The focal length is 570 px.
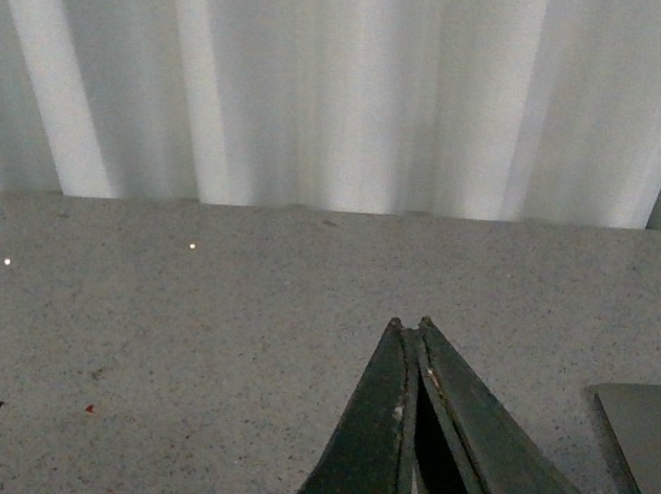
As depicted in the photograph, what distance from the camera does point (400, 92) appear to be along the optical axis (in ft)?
1.810

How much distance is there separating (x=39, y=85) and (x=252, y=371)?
0.368 m

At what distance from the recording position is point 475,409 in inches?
3.00

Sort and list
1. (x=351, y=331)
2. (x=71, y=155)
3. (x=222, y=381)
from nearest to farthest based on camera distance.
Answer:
(x=222, y=381) < (x=351, y=331) < (x=71, y=155)

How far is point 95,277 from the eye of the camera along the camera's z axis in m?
0.521

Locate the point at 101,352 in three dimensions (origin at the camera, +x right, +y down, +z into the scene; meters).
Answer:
(-0.175, 0.081, 0.443)

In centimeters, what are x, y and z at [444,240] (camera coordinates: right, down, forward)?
(12.0, -0.7, 59.5)

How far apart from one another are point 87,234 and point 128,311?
0.139 meters

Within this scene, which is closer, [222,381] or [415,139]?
[222,381]

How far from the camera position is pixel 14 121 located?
0.624m

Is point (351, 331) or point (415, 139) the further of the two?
point (415, 139)

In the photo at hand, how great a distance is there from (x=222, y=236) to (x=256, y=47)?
0.192m

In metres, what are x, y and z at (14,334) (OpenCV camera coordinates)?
(-0.248, 0.069, 0.456)

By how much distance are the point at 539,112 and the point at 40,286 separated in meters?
0.494

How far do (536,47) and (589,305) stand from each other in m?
0.242

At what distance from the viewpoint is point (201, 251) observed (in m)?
0.562

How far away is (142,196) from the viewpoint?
657 mm

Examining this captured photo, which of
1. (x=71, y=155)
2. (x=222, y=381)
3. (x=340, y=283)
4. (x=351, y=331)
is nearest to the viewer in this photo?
(x=222, y=381)

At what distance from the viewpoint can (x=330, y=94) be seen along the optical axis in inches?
22.08

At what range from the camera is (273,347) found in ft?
1.486

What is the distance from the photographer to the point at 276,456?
14.58 inches

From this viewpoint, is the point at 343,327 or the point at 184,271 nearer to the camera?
the point at 343,327

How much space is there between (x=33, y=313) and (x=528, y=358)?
406mm
